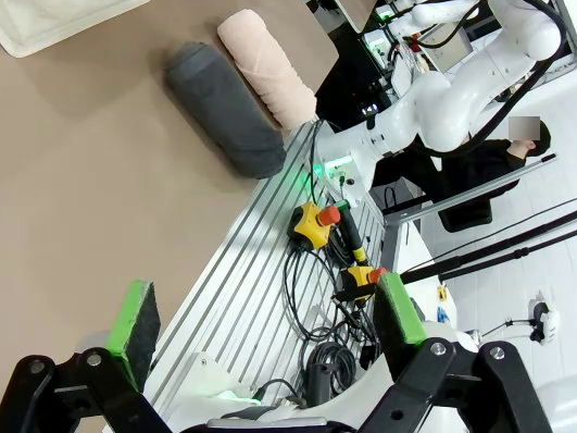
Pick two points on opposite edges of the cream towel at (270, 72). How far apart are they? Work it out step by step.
True span ≈ 21.4 cm
Endpoints: (230, 15), (304, 121)
Apparent span = √((304 − 230)² + (121 − 15)²) = 129 px
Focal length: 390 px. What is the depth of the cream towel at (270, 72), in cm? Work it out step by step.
Depth = focal length × true span ÷ apparent span = 390 × 21.4 ÷ 129 = 64.7 cm
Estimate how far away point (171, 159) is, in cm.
46.4
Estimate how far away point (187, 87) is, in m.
0.480
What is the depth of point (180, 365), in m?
0.514
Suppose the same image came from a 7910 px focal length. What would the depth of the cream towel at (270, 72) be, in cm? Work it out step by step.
Depth = focal length × true span ÷ apparent span = 7910 × 21.4 ÷ 129 = 1312.2 cm
